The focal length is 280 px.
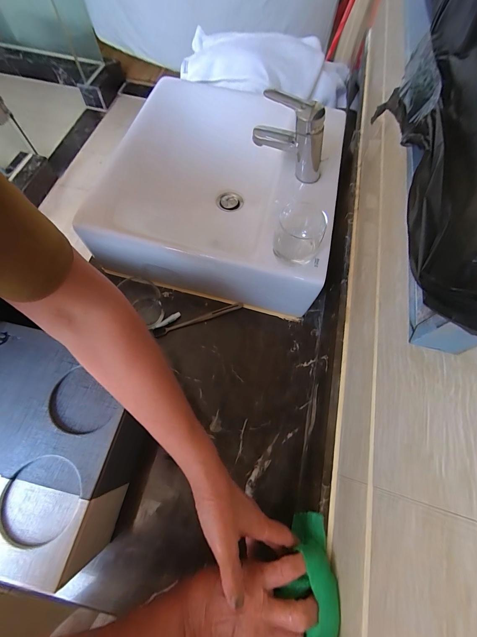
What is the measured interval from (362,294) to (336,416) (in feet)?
0.630

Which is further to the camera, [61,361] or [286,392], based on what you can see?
[286,392]

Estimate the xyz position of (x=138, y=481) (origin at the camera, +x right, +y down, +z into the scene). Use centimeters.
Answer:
(-15.7, 25.7, 43.5)

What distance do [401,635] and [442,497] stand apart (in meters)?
0.103

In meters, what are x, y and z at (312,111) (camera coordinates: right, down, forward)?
(0.120, -0.333, 0.443)

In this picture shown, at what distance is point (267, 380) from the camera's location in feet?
1.651

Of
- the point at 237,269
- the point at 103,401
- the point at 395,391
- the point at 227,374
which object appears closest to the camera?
the point at 395,391

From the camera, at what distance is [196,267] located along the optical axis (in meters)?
0.484

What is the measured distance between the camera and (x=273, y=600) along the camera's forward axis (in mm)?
284

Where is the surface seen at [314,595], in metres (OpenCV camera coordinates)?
(0.079, 0.285, 0.283)

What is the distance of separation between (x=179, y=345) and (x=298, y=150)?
0.409m

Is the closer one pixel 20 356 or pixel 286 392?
pixel 20 356

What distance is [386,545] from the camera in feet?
0.755

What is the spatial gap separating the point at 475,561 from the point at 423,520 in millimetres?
43

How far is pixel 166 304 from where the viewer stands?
1.820 feet

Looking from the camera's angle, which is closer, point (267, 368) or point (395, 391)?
point (395, 391)

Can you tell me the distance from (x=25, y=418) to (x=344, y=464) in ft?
1.312

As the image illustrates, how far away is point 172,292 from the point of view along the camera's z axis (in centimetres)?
56.0

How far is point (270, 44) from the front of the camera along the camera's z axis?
0.725m

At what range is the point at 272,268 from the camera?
17.34 inches

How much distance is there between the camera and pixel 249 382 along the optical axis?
501 mm

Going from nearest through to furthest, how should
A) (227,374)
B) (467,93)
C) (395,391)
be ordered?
(467,93) < (395,391) < (227,374)

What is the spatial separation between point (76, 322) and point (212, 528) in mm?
249
